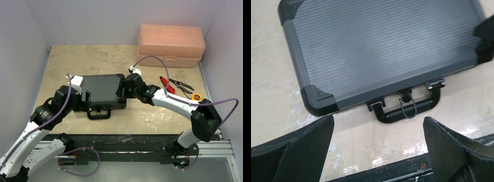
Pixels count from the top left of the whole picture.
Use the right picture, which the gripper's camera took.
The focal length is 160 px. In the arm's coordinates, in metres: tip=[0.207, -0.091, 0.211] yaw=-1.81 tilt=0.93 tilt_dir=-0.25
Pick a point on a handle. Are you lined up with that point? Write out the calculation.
Handle: pixel (405, 110)
Going straight down, the gripper lands at: (380, 111)
Offset right in the picture ~ 0.052 m
Offset up in the picture ~ 0.003 m
Picture right, in the arm's axes = (cos(yaw), sin(yaw)) = (cos(-1.81), sin(-1.81)) = (-0.237, -0.972)
Picture up, in the arm's axes = (-sin(yaw), cos(yaw)) = (0.972, -0.237)
Move = offset right * picture right + offset up * picture up = 0.052 * (-0.237, -0.972) + 0.003 * (0.972, -0.237) = (-0.009, -0.051) m
Goal = tip + move = (0.207, -0.091) + (-0.009, -0.051) = (0.198, -0.142) m
Length of the move = sqrt((-0.009)**2 + (-0.051)**2) = 0.052 m
Lined up (within 0.02 m)? 0.052 >= 0.02, so no
